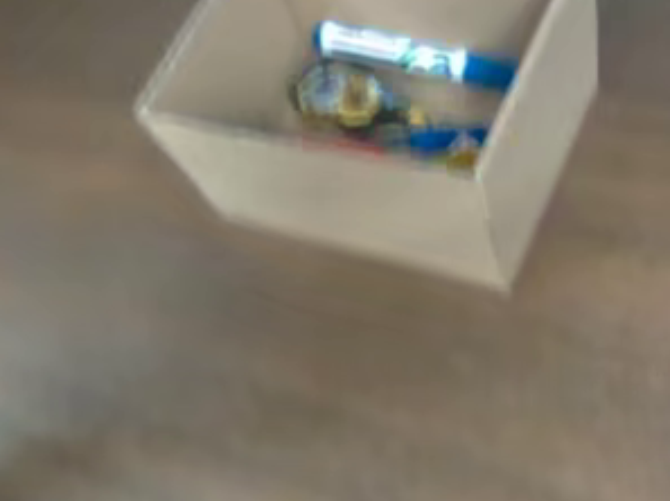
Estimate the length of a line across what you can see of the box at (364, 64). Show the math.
True size ≈ 21.5 cm
Edges: (189, 20), (581, 119)
Size in pixels = √((581 - 189)² + (119 - 20)²) = 404 px
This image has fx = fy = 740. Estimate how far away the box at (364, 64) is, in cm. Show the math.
Depth = focal length · true size / size in pixels = 740 · 21.5 / 404 = 39.4 cm
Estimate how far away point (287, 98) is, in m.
0.484
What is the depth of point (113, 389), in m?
0.444
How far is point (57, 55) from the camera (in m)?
0.604
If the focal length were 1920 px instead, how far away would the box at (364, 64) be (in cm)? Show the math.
Depth = focal length · true size / size in pixels = 1920 · 21.5 / 404 = 102.2 cm
